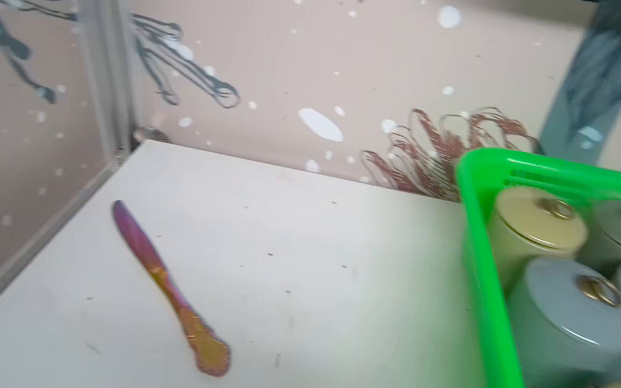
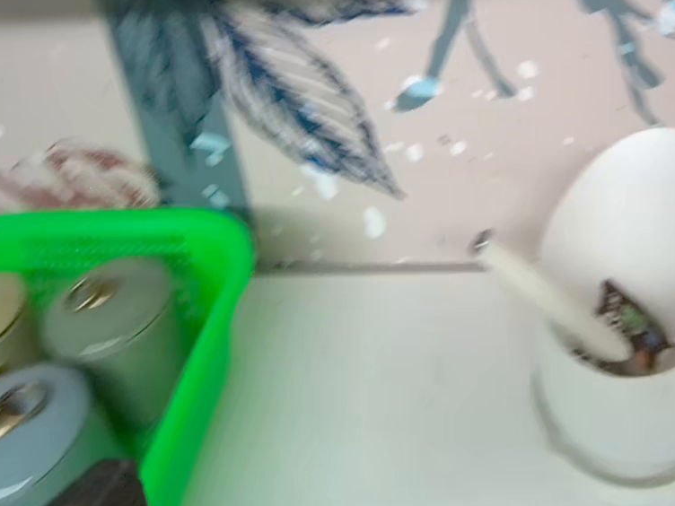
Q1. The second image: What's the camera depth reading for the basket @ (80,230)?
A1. Approximately 49.9cm.

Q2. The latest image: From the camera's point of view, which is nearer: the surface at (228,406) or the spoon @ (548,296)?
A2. The spoon @ (548,296) is the nearer one.

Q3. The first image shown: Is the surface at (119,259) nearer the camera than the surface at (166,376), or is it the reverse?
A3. Pretty sure it's the surface at (166,376).

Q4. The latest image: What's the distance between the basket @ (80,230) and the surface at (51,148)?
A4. Looks like 12.2cm.

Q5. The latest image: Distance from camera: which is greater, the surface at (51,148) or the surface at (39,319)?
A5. My answer is the surface at (51,148).

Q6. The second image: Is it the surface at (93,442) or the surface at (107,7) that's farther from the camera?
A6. My answer is the surface at (107,7).

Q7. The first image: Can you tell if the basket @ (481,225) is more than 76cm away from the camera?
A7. no

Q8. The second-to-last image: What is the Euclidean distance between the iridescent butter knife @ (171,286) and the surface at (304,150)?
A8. Around 26.0cm, point to point.

